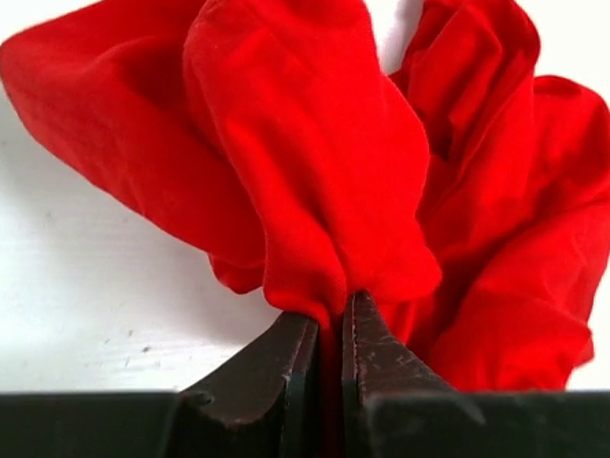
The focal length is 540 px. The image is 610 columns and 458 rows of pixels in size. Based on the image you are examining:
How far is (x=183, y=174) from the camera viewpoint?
14.6 centimetres

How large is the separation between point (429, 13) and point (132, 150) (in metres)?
0.205

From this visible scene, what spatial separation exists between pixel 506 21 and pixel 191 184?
201mm

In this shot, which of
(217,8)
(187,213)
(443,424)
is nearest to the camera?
(443,424)

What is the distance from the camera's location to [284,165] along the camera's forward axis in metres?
0.128

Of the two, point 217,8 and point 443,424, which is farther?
point 217,8

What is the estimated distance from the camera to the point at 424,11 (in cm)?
29.5

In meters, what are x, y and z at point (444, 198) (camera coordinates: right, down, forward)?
(0.072, -0.016, 0.269)

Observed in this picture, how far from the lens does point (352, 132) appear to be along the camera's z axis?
0.133 metres

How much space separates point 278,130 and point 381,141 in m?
0.029

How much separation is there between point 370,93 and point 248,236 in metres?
0.048

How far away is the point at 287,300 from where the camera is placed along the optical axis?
0.124 meters

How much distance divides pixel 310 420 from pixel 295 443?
0.069 feet

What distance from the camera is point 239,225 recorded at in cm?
14.2

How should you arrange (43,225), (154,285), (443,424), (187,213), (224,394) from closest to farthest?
1. (443,424)
2. (224,394)
3. (187,213)
4. (43,225)
5. (154,285)

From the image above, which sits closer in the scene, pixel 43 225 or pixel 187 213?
pixel 187 213

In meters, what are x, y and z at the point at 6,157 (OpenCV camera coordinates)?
(-0.120, -0.029, 0.227)

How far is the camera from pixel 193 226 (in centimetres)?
14.8

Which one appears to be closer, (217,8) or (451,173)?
(217,8)

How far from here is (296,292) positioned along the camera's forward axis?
12.6 centimetres

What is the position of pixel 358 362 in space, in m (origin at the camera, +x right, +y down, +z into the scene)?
(0.009, 0.022, 0.089)

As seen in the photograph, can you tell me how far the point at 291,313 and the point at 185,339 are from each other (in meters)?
0.159

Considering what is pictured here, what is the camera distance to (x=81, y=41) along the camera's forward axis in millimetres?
184
